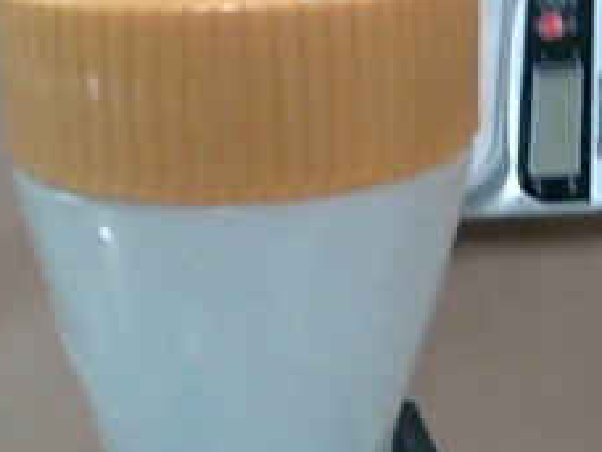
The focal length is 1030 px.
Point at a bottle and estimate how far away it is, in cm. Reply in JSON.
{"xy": [236, 77], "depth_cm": 8.2}
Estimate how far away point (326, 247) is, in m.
0.090
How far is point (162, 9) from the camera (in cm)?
8.1
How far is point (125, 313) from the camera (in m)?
0.093
